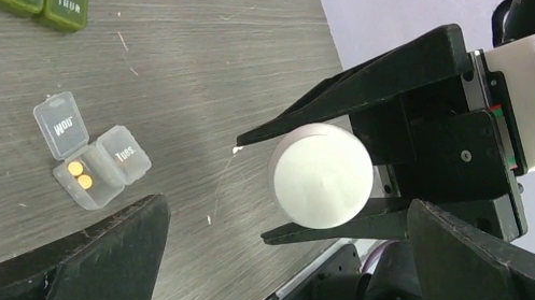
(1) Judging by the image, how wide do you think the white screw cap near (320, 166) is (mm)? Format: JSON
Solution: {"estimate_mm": 43}
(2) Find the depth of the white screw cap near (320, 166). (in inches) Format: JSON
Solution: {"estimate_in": 6.8}
